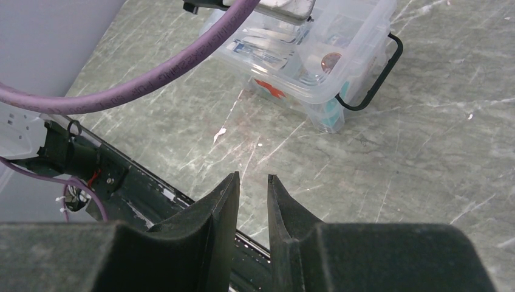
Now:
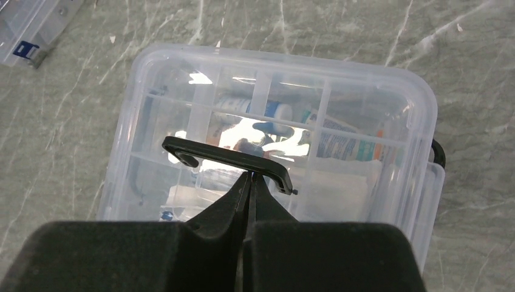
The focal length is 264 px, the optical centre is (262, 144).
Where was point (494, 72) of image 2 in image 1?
[463, 29]
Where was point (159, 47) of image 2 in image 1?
out of view
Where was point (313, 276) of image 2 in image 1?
on the gripper
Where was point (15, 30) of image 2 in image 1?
out of view
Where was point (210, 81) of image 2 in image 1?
out of view
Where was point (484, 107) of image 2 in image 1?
[452, 48]
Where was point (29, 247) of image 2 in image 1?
on the gripper
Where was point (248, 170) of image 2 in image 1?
moved
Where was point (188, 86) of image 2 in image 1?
out of view
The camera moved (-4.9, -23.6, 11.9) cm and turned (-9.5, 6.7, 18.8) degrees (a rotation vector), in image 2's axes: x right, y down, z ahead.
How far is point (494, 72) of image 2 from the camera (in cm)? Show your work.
Match in image 1: (463, 29)
Lens distortion: small
Corrected for the turn = (463, 29) rotated by (9.5, -6.7, -18.8) degrees = (382, -74)
Parallax in y = -74 − 72 = -146 px
Pixels from centre = -74 − 144 = -218 px
Depth = (focal length × move down − pixels from centre × move ahead) ÷ parallax = (264 × (-23.6) − (-218) × 11.9) ÷ (-146) = (-6230.4 − (-2594.2)) ÷ (-146) = -3636.2 ÷ (-146) = 24.9 cm
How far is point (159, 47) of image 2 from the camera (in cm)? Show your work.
Match in image 1: out of view, so can't triangulate
Depth ≈ 20.0 cm
